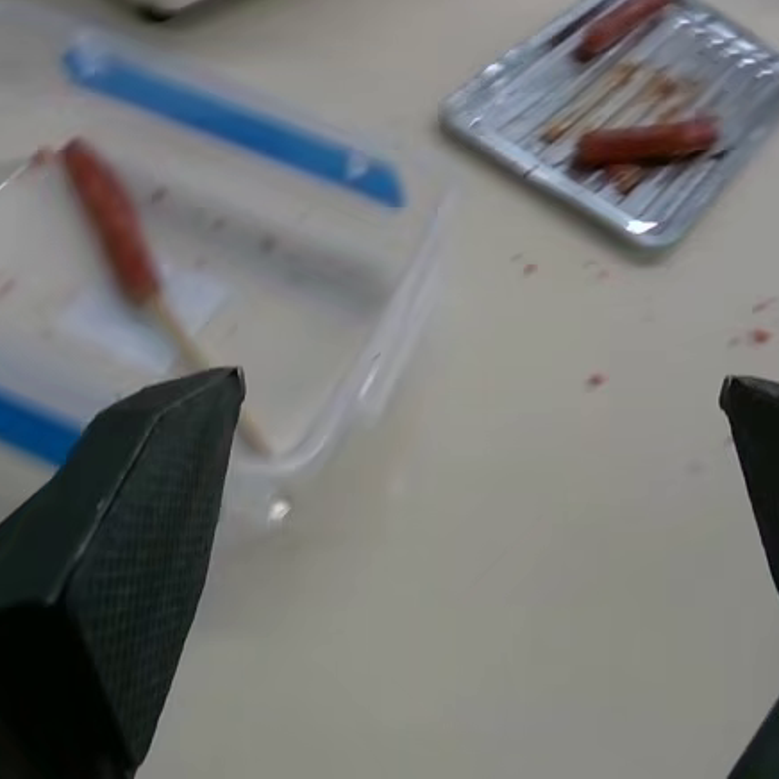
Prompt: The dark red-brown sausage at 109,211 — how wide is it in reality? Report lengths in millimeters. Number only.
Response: 18

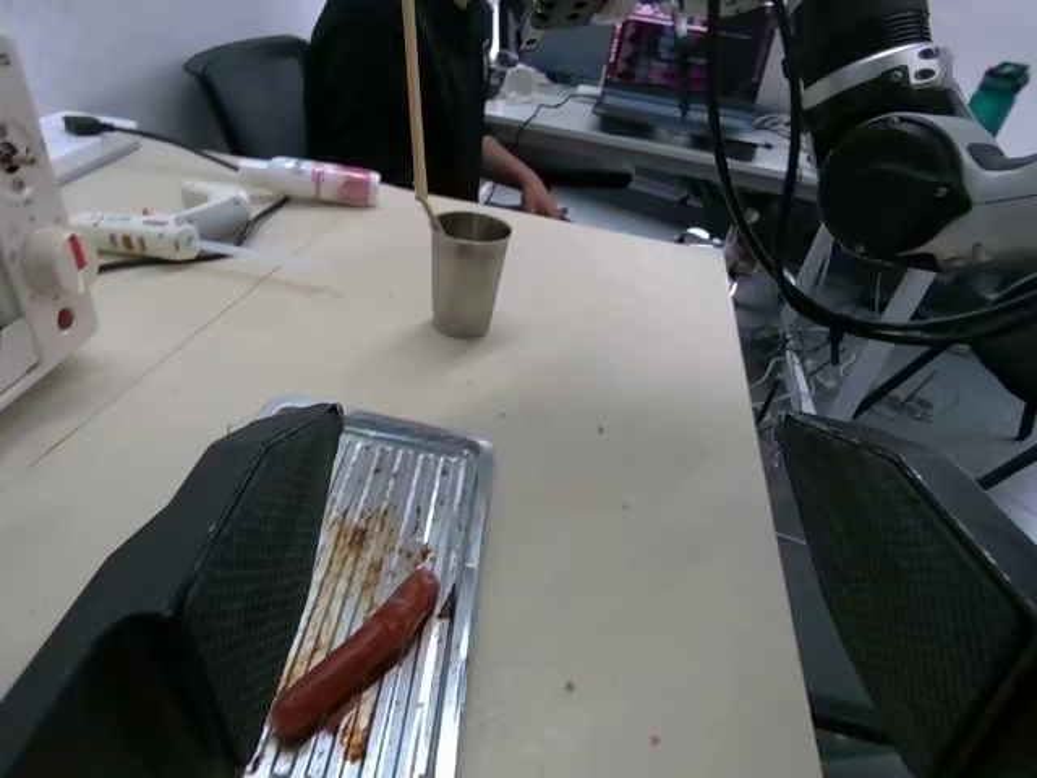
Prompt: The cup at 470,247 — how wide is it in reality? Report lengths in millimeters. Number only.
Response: 49

